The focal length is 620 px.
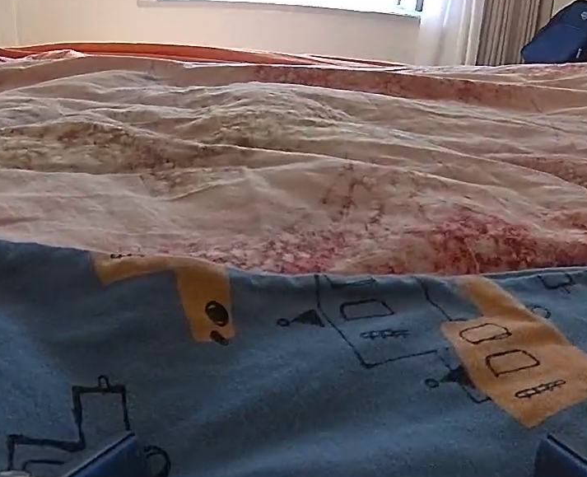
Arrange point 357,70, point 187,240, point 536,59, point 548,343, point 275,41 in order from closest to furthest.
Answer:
1. point 548,343
2. point 187,240
3. point 357,70
4. point 536,59
5. point 275,41

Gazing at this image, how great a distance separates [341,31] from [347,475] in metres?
2.780

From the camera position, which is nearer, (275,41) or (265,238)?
(265,238)

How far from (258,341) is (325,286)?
3.7 cm

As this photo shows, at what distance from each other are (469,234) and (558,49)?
230.4cm

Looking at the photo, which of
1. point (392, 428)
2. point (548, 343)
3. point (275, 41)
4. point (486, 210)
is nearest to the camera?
point (392, 428)

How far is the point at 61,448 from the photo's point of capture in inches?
5.04

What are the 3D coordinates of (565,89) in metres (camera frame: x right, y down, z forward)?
(0.272, -0.157, 0.566)

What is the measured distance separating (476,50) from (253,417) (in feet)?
9.093

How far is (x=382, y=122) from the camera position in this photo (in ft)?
1.472

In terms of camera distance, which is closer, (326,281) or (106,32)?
(326,281)

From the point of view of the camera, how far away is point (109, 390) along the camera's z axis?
150mm

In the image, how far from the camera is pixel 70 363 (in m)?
0.157

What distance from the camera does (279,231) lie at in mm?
261

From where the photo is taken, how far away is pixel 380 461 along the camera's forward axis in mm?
138

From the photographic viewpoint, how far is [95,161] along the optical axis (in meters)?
0.311

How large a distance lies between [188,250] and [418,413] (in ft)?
0.401

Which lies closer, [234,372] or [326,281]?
[234,372]

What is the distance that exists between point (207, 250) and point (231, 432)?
0.353 ft

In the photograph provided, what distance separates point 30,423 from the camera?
0.434ft

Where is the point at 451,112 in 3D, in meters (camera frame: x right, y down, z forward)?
(0.125, -0.103, 0.474)

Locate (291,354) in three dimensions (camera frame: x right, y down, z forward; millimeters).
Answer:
(-1, 33, 174)

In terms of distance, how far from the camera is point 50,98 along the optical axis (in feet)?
1.473
